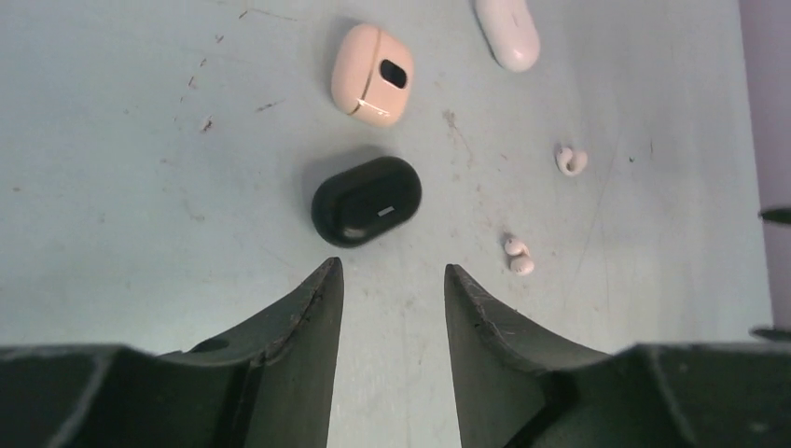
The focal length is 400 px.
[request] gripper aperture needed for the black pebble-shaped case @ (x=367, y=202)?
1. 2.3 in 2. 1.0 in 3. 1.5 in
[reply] 3
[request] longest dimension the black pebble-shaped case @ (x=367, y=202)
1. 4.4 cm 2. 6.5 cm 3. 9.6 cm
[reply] 2
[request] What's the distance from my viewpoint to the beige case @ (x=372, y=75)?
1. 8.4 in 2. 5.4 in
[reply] 1
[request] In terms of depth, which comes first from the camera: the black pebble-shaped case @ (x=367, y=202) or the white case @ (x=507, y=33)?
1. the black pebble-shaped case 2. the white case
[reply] 1
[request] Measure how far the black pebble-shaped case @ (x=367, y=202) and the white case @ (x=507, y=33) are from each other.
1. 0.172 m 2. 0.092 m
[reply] 1
